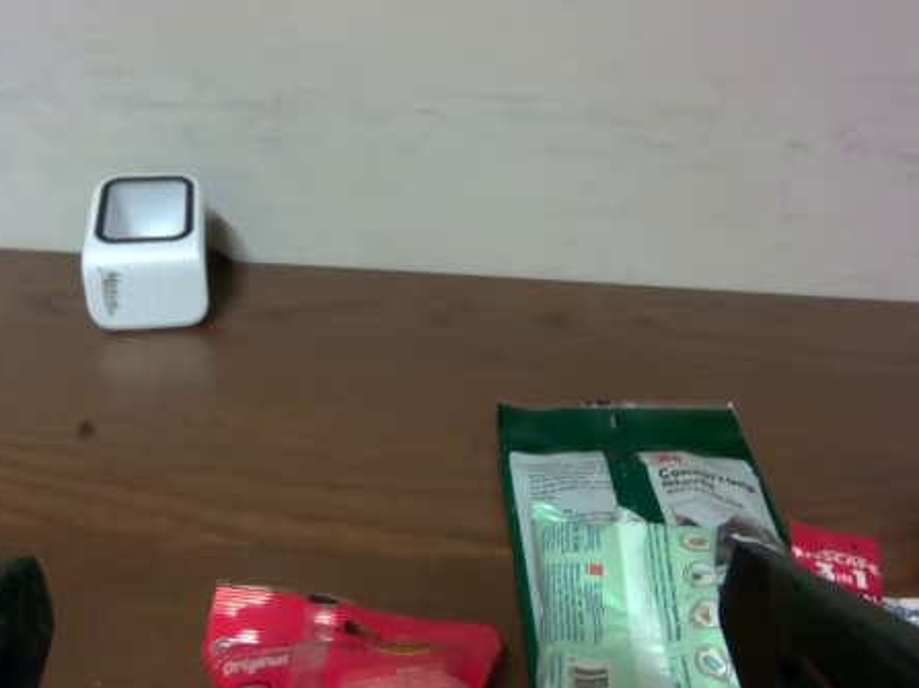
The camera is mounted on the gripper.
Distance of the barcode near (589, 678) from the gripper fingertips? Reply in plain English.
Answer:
From the end effector fingertips to the barcode near (589, 678) it is 17.7 cm.
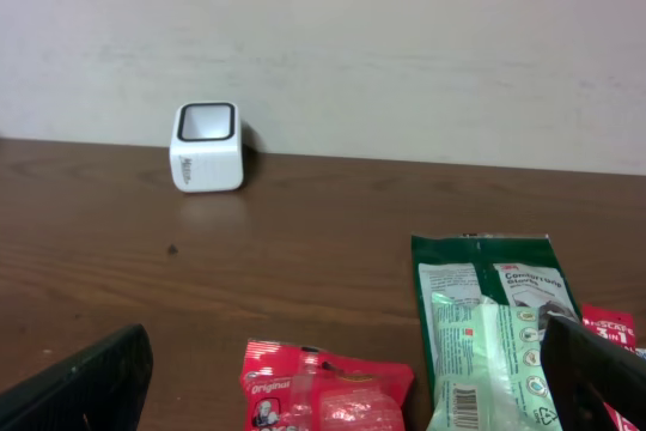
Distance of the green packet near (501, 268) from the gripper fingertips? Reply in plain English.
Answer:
From the end effector fingertips to the green packet near (501, 268) it is 30.0 cm.
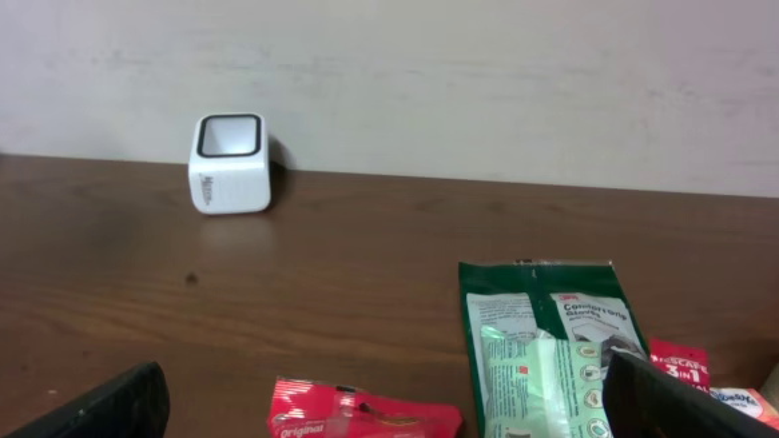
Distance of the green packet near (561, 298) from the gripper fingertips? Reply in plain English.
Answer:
From the end effector fingertips to the green packet near (561, 298) it is 30.3 cm.
